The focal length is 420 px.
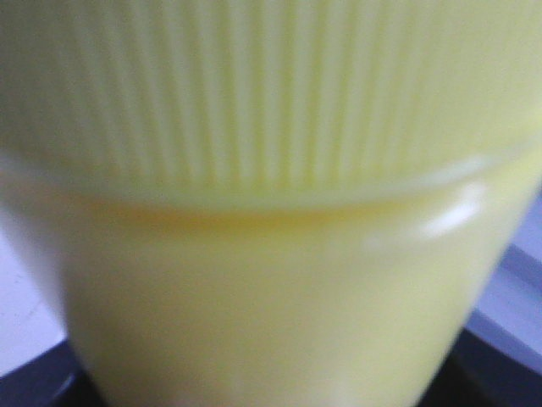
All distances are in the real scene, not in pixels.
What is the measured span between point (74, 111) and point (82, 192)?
0.048 feet

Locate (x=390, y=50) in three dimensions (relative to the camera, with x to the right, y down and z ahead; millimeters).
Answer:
(25, -29, 84)

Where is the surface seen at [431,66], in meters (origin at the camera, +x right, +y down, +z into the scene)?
(0.034, -0.027, 0.089)

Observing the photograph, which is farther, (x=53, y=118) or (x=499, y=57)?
(x=499, y=57)

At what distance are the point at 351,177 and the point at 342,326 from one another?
0.037 meters

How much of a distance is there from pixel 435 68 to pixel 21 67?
80 mm

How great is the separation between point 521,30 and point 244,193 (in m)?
0.075

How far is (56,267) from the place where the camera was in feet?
0.220

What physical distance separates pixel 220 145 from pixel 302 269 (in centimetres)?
2.7

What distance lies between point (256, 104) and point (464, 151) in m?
0.059

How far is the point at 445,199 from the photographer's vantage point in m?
0.103

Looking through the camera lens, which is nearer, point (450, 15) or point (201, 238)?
point (201, 238)

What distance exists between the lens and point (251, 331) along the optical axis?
0.272ft

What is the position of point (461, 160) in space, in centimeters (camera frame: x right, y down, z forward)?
(4.8, -0.8, 10.5)

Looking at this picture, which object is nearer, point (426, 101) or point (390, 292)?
point (390, 292)

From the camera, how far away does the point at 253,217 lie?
7.2cm

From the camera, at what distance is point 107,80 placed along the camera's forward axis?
0.071 metres

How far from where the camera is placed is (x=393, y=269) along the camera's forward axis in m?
0.072

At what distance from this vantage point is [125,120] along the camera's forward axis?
74mm

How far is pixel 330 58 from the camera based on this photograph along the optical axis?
8.0 cm

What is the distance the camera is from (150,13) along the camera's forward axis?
69mm
